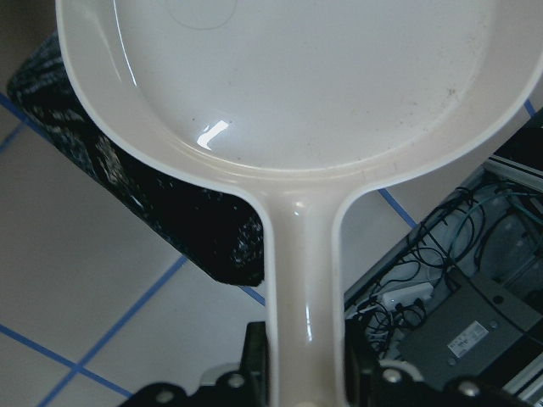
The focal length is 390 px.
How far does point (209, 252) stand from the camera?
34.2cm

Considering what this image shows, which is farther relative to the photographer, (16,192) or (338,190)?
(16,192)

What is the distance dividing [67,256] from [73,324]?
0.084m

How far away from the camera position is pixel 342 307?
0.138m

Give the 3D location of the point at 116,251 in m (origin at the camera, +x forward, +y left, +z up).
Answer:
(0.476, 0.189, -0.058)

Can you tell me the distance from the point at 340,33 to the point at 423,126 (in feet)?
0.204

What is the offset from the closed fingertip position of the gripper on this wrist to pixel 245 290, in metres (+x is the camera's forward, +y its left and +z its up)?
(0.336, 0.046, -0.052)

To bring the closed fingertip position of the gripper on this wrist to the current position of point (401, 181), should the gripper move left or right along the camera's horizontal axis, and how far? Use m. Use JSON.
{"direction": "right", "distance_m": 0.038}

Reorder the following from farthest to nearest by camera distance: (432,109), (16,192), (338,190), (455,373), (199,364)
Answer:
(455,373) > (199,364) > (16,192) > (432,109) > (338,190)

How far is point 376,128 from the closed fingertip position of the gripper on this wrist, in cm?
10.4

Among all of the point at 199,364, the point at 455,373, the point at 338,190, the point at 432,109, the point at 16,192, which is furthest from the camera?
the point at 455,373

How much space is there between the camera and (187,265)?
0.487 metres

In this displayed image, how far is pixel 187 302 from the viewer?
1.615 ft

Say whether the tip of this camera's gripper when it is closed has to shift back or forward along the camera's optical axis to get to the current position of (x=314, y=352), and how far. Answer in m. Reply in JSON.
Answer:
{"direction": "back", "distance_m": 0.026}

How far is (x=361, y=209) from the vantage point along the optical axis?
19.95 inches

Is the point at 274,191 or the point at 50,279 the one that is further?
the point at 50,279

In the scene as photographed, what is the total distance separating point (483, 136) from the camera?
154mm

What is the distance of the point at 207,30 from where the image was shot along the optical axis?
202 millimetres

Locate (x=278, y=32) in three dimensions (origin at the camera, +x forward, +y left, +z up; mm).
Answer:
(200, -3, 87)

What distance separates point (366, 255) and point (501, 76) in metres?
0.369

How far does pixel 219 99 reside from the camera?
20.0 cm

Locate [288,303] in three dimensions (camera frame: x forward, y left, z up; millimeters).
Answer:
(139, -5, -35)

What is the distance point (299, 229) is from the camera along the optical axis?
145 mm

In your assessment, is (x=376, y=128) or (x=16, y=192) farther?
(x=16, y=192)

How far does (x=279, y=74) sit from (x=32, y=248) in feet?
1.336

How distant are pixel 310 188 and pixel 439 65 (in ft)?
0.304
